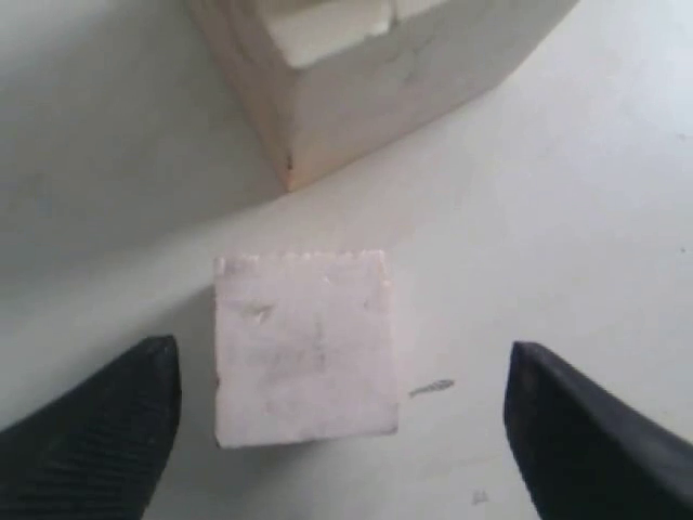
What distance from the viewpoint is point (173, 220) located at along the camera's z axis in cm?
15.5

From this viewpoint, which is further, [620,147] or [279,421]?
[620,147]

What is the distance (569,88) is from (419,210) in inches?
2.57

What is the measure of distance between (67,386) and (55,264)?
0.033 m

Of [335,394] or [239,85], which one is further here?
[239,85]

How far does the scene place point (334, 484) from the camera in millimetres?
148

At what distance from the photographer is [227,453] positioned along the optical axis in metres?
0.146

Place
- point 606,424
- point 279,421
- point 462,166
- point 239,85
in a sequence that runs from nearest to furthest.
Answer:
1. point 606,424
2. point 279,421
3. point 239,85
4. point 462,166

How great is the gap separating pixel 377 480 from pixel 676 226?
0.122 metres

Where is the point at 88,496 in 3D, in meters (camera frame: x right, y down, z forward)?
(-0.038, 0.039, 0.080)

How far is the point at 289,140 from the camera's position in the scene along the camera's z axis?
0.387ft

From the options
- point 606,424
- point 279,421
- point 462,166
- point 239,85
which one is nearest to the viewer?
point 606,424

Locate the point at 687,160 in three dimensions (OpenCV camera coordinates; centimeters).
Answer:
(11.2, -2.4, 17.5)

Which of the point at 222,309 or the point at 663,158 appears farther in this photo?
the point at 663,158

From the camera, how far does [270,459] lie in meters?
0.147

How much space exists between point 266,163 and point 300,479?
0.090 meters

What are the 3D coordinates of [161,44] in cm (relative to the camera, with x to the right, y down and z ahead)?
(-5.5, -5.8, 16.2)

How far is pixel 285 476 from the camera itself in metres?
0.147

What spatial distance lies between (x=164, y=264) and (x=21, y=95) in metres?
0.064

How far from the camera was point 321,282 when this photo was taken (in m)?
0.119

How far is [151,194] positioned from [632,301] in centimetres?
14.9

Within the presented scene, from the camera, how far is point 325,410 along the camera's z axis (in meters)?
0.114

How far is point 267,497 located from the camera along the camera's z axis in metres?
0.145
